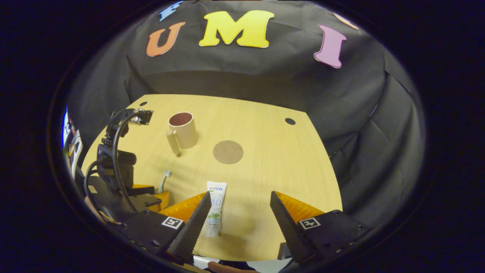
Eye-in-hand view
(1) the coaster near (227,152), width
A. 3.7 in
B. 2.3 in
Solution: A. 3.7 in
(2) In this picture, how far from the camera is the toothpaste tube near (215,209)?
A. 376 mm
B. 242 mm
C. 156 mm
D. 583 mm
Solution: B. 242 mm
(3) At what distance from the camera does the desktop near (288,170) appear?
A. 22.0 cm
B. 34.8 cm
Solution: B. 34.8 cm
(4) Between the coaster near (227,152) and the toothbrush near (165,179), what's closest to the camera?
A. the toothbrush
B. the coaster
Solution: A. the toothbrush
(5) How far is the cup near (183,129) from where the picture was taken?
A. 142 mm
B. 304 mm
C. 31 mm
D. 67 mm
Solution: B. 304 mm
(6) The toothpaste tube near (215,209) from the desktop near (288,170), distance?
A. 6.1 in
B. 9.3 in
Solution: B. 9.3 in
